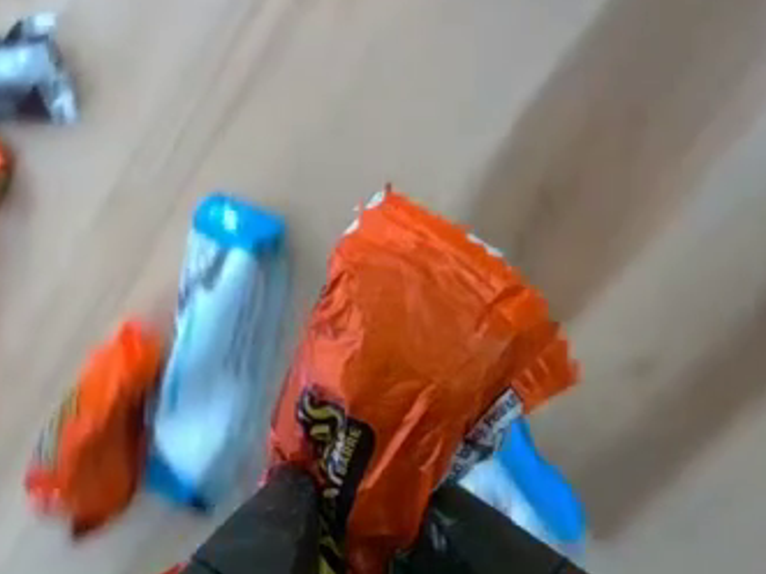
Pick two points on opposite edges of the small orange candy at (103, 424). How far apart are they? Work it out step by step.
Actual size: about 2.6 cm
Endpoints: (63, 405), (145, 444)
Size in the image = sqrt((145 - 63)^2 + (444 - 405)^2) = 91 px
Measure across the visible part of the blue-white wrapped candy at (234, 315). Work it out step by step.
Actual size: about 8.7 cm
Endpoints: (196, 504), (256, 207)
Size in the image = sqrt((256 - 196)^2 + (504 - 207)^2) = 303 px
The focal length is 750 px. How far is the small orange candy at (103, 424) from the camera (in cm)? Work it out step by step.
Depth = focal length * actual size / size in the image = 750 * 2.6 / 91 = 21.4 cm
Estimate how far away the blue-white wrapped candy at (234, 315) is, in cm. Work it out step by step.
Depth = focal length * actual size / size in the image = 750 * 8.7 / 303 = 21.5 cm
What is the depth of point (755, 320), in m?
0.170
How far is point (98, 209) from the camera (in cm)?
23.5
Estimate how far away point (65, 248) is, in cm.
24.2
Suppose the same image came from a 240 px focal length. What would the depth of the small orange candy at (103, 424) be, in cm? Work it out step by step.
Depth = focal length * actual size / size in the image = 240 * 2.6 / 91 = 6.9 cm
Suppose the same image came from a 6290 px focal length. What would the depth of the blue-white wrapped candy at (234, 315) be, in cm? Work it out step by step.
Depth = focal length * actual size / size in the image = 6290 * 8.7 / 303 = 180.6 cm
